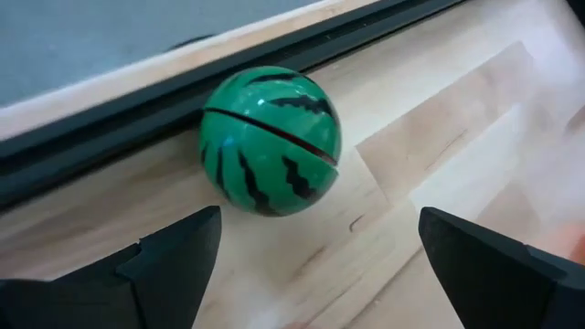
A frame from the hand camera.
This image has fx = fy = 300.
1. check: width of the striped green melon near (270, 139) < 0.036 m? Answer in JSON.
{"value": false}
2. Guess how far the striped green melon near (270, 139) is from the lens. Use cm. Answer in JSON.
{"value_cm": 10.5}
